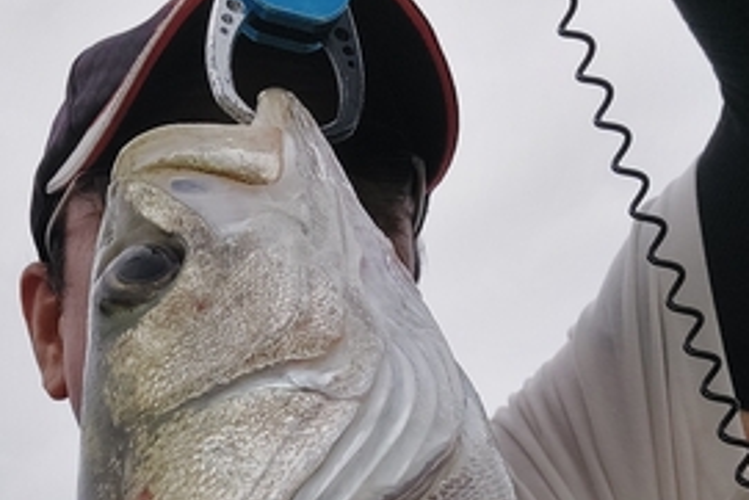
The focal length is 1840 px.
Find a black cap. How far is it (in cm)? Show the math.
Pixel: (181, 87)
Opposite edges: (59, 109), (446, 64)
Size in pixels = √((446 - 59)² + (109 - 64)²) = 390 px
Actual size ≈ 18.9 cm
Depth = focal length · actual size / size in pixels = 1840 · 18.9 / 390 = 89.2 cm
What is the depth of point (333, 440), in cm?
63.4
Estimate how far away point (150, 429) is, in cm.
66.3
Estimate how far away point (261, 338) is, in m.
0.666
